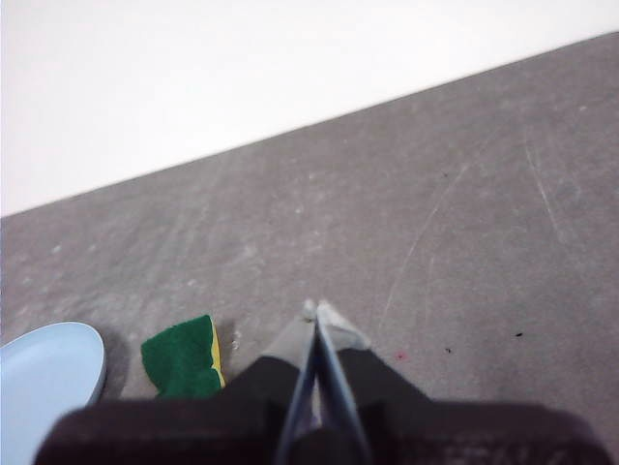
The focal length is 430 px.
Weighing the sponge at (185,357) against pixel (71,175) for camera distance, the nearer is the sponge at (185,357).
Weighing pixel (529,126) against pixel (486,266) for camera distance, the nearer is pixel (486,266).
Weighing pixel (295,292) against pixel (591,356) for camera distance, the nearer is pixel (591,356).
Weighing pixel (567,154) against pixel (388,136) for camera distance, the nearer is pixel (567,154).
